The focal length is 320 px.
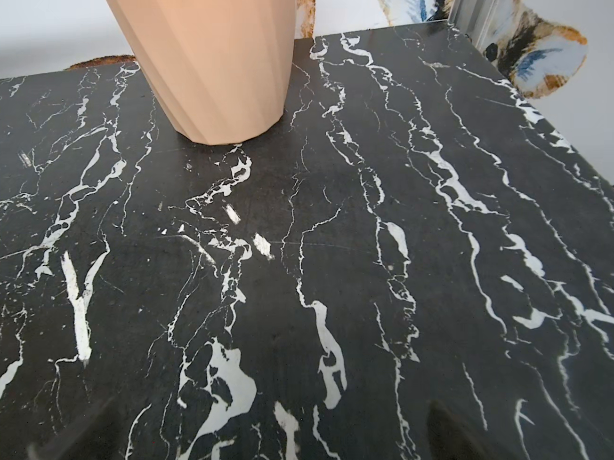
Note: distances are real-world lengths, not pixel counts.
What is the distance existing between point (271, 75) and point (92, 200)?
163mm

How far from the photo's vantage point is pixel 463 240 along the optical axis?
209mm

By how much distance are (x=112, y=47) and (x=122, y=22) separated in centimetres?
24.8

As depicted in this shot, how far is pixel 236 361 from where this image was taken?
0.534ft

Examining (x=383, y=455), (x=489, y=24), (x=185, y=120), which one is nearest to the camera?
(x=383, y=455)

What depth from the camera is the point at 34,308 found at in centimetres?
17.8

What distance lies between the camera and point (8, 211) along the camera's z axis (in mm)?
223

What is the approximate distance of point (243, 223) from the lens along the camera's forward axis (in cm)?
21.6

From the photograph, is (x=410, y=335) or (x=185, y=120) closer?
(x=410, y=335)

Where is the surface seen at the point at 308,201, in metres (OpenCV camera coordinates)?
(-0.001, -0.019, 0.228)

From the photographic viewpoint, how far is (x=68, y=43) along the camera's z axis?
367 mm

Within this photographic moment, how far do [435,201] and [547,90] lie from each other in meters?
0.22

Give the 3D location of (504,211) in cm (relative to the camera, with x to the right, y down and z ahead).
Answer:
(12.8, -1.1, 22.3)

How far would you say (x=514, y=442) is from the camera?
0.480ft

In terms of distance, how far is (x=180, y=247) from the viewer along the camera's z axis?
0.670ft

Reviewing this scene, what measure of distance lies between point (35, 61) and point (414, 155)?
1.540ft

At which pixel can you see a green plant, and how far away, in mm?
(206, 46), 192 mm

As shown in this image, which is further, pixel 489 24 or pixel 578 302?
pixel 489 24
